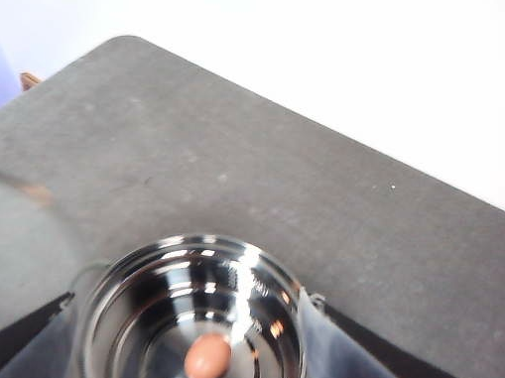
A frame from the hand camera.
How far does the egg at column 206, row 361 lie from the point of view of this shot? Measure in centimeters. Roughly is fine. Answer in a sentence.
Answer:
It's roughly 45 centimeters from the lens.
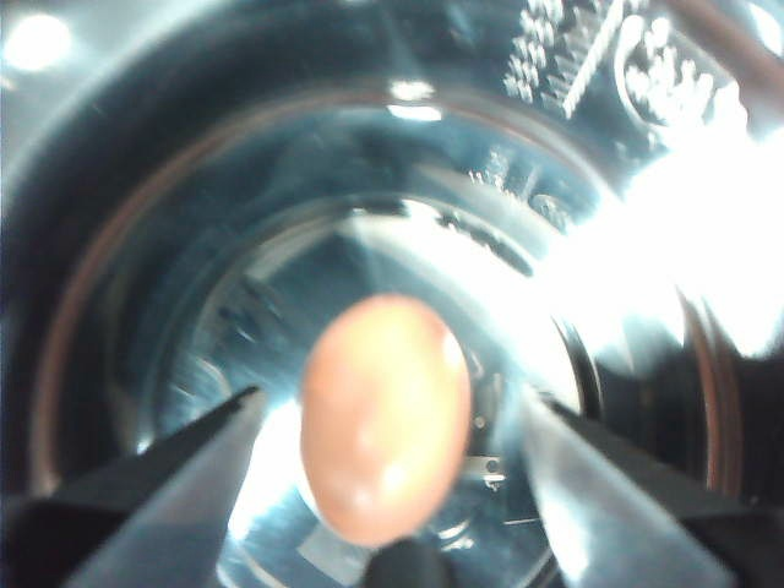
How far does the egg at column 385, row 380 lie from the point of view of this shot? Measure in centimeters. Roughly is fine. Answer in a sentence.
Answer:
It's roughly 12 centimeters from the lens.
